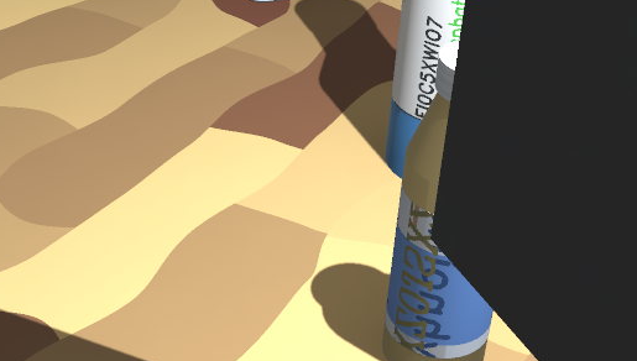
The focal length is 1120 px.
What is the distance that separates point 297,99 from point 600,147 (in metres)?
0.398

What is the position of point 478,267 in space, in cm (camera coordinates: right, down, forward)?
(5.0, 2.8, 35.0)

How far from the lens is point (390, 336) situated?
47.6 cm

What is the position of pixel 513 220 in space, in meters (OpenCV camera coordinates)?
(0.057, 0.012, 0.326)

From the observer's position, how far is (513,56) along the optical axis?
310 millimetres

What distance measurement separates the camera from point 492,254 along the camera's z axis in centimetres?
34.0

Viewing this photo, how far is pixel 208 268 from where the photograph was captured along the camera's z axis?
0.529m

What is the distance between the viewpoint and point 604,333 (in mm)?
295

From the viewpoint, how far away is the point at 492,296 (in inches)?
13.59

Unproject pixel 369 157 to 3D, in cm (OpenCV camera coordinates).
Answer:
(2.8, -1.3, 62.0)

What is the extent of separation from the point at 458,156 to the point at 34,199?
287 millimetres

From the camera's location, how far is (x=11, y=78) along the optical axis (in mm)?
667

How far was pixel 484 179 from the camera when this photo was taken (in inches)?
13.26

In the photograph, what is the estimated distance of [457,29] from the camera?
21.41 inches
